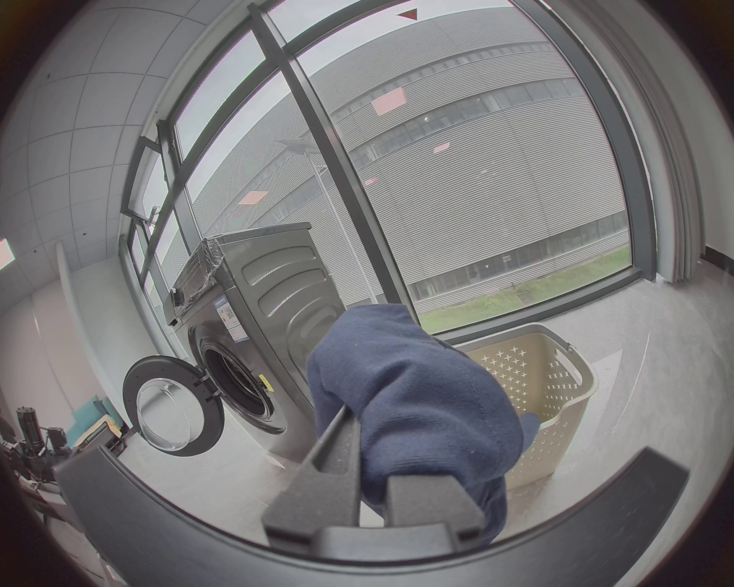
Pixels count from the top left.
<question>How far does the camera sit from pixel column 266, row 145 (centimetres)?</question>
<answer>Pixel column 266, row 145 sits about 98.7 cm away.</answer>
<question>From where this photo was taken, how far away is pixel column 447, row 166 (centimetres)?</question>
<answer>That's 78.8 cm.</answer>
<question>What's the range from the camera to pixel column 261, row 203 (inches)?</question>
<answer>44.7 in or so.</answer>
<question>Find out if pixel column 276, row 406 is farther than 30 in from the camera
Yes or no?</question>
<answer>no</answer>
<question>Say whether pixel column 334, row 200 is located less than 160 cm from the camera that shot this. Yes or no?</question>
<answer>yes</answer>
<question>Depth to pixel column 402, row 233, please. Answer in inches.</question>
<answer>38.1 in or so.</answer>
